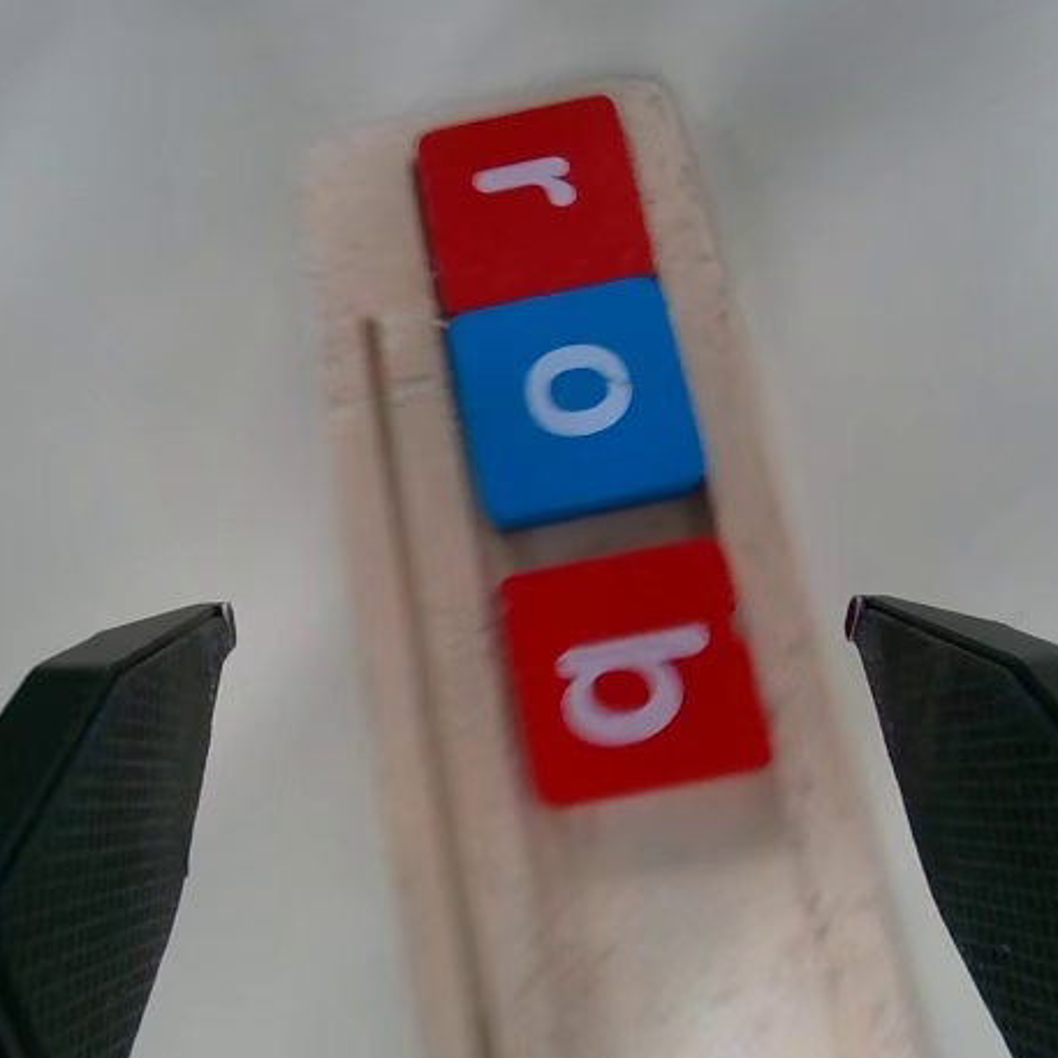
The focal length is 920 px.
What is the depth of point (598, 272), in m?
0.129
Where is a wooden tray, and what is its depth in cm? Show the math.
Position in the image: (670, 950)
Endpoints: (364, 652), (801, 591)
Span in pixels = √((801 − 364)² + (652 − 591)²) = 441 px
Physical span ≈ 5.9 cm
Depth = focal length × physical span / span in pixels = 920 × 5.9 / 441 = 12.3 cm
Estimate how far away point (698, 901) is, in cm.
11.5
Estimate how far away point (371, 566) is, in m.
0.128
